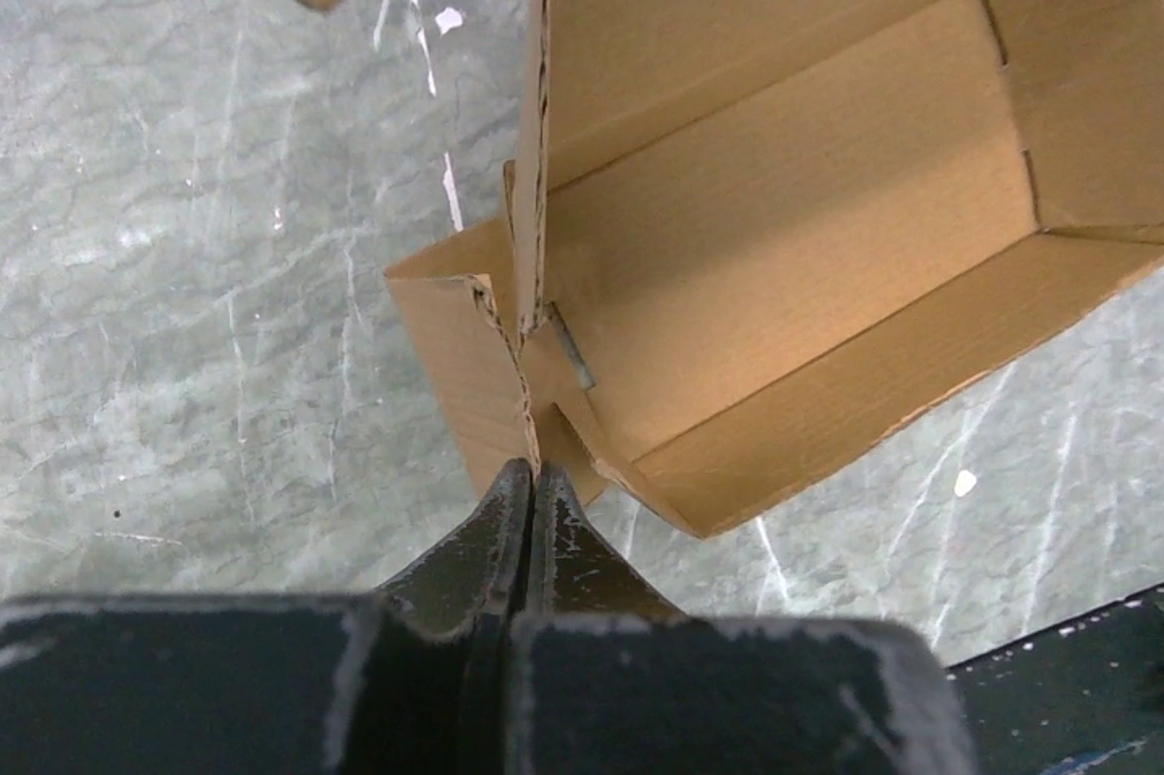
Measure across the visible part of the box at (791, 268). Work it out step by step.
Real size ~ 23.0 cm
Endpoints: (390, 268), (1153, 268)
Size in the image = 1153 - 390 = 763 px
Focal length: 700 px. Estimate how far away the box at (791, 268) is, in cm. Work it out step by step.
Depth = focal length * real size / size in the image = 700 * 23.0 / 763 = 21.1 cm
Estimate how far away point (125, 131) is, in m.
0.180
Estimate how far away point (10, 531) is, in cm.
18.2
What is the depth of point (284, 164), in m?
0.191
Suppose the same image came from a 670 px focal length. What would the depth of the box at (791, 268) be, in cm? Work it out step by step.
Depth = focal length * real size / size in the image = 670 * 23.0 / 763 = 20.2 cm
